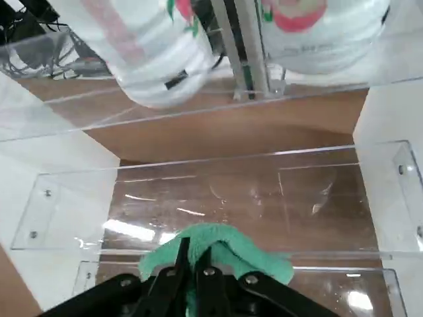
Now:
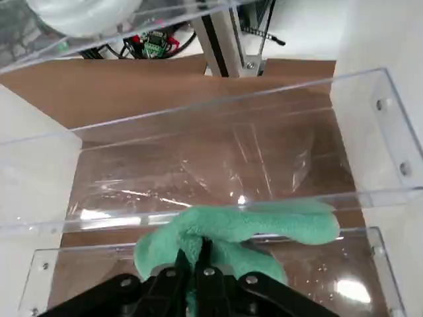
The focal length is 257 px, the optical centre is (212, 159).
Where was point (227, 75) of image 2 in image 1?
[253, 96]
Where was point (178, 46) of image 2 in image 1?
hidden
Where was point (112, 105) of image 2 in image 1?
[147, 124]
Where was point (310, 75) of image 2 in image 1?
[331, 100]
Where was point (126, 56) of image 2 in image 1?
hidden
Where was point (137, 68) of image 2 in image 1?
hidden
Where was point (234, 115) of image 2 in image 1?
[262, 135]
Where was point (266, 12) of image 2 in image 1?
hidden
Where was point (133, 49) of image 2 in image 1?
hidden
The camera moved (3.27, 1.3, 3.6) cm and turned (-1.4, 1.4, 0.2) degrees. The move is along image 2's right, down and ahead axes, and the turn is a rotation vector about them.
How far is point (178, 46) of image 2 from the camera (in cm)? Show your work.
Match in image 1: hidden, so can't triangulate
Depth by eye ≈ 41.6 cm
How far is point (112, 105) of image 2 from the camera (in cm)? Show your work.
Match in image 1: (147, 124)
Lens distortion: small
Corrected for the turn = (147, 124) rotated by (1.4, -1.4, -0.2) degrees = (140, 118)
Shift in x = 140 - 112 = 28 px
Pixels from centre = 140 - 212 = -72 px
Depth = (focal length × move right - pixels from centre × move ahead) / shift = (257 × 3.27 - (-72) × 3.6) / 28 = (840.39 - (-259.2)) / 28 = 1099.59 / 28 = 39.3 cm
